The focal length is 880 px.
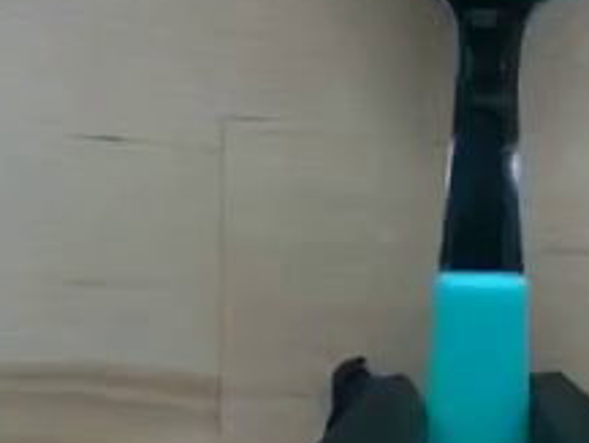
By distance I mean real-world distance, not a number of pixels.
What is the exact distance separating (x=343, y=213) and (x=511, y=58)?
1.00 inches

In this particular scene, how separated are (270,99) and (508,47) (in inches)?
1.06

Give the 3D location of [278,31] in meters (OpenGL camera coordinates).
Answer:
(-0.001, 0.021, -0.099)

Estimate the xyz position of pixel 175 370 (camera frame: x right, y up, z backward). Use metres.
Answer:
(-0.014, -0.018, -0.106)

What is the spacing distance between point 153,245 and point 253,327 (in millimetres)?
15

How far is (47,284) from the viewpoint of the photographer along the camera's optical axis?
0.349 ft

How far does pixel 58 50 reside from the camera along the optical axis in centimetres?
10.3

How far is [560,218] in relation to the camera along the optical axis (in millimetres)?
99

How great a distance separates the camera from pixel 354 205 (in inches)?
3.97

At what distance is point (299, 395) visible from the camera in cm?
10.4

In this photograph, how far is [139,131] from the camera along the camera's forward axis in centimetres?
10.3

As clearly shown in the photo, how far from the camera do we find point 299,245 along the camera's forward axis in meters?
0.102

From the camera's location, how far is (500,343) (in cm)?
9.2

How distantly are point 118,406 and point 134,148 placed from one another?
31 millimetres

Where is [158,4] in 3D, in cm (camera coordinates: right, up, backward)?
(-1.4, 2.4, -10.1)

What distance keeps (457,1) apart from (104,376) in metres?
0.059

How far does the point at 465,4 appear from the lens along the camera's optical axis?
0.295ft
